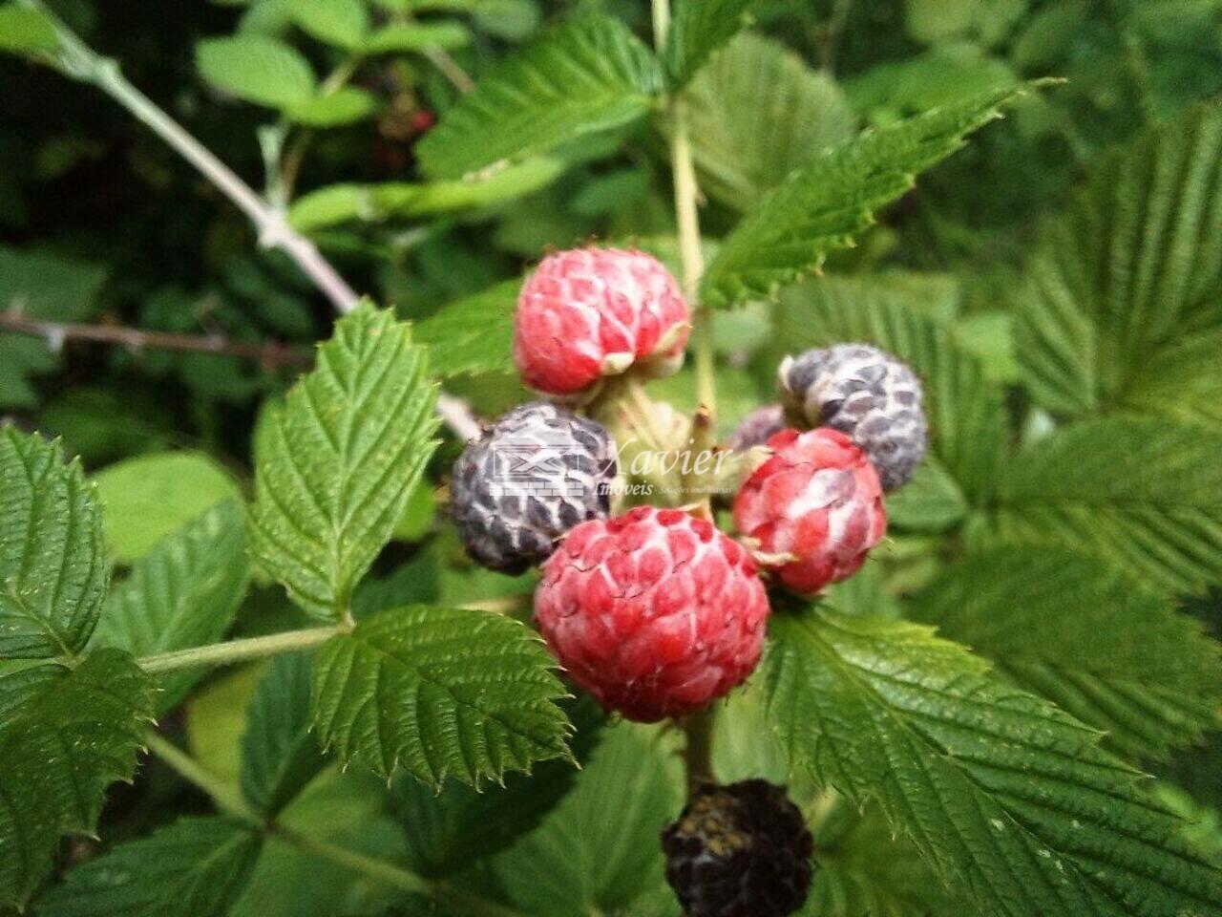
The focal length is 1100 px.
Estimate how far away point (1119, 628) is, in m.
0.088
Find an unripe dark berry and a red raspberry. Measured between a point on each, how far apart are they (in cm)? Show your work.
Unripe dark berry: at (531, 484), depth ≈ 7.2 cm
Red raspberry: at (653, 611), depth ≈ 6.6 cm
Gap in the image plane ≈ 1.1 cm
Depth gap = 7.2 − 6.6 = 0.6 cm
Distance = √(gap in the image plane² + depth gap²) = √(1.1² + 0.6²) = 1.3 cm
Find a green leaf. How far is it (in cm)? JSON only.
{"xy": [836, 200], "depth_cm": 7.7}
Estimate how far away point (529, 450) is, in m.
0.072
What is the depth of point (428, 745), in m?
0.063
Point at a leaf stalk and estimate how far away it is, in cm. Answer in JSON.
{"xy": [241, 650], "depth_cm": 6.9}
